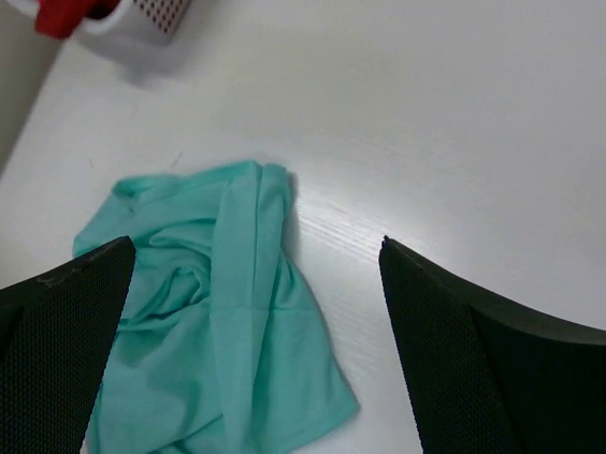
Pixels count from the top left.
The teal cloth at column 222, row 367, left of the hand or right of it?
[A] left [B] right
[A] left
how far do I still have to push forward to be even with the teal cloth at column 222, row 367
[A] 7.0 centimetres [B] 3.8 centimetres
[B] 3.8 centimetres
